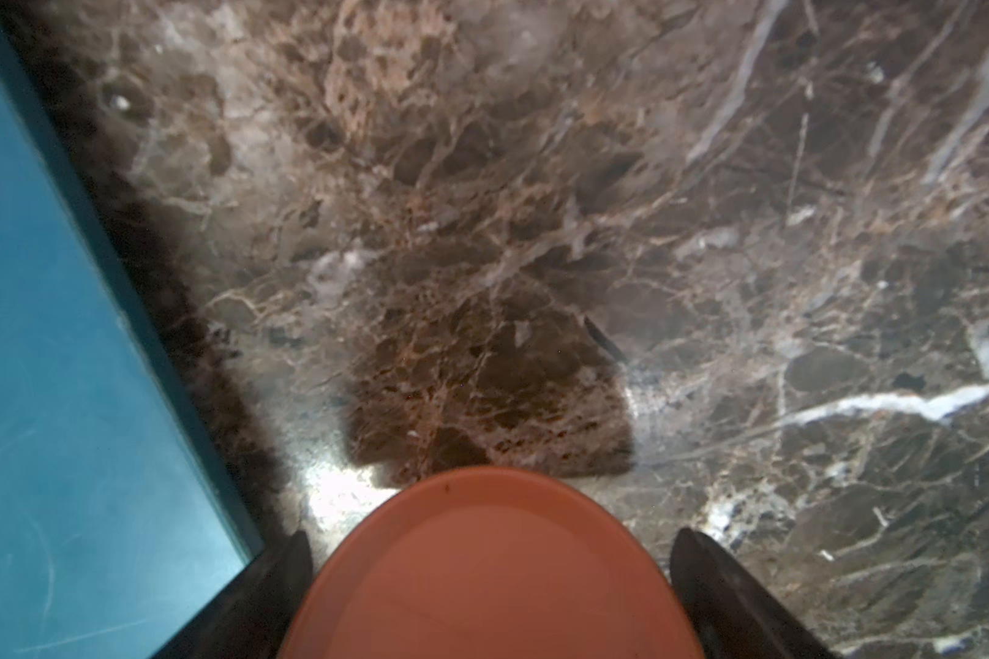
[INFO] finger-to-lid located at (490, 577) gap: 1 inch.
